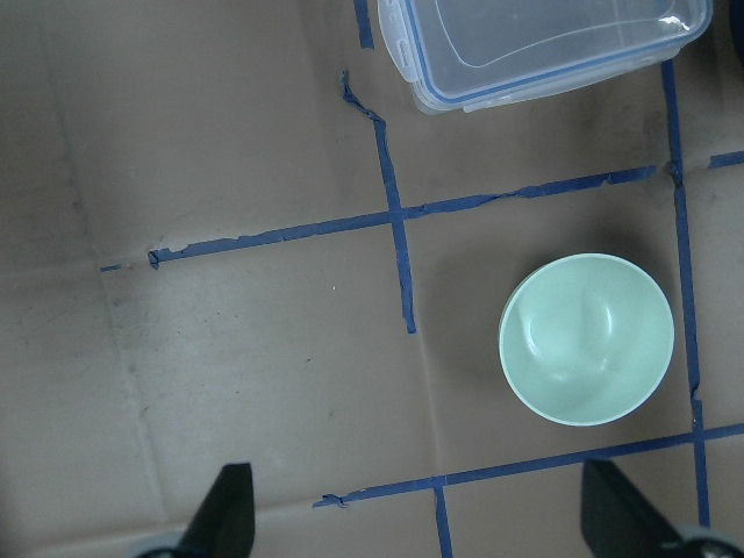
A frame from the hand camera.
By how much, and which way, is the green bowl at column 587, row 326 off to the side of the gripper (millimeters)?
Right by 169 millimeters
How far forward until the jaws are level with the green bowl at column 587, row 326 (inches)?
11.8 inches
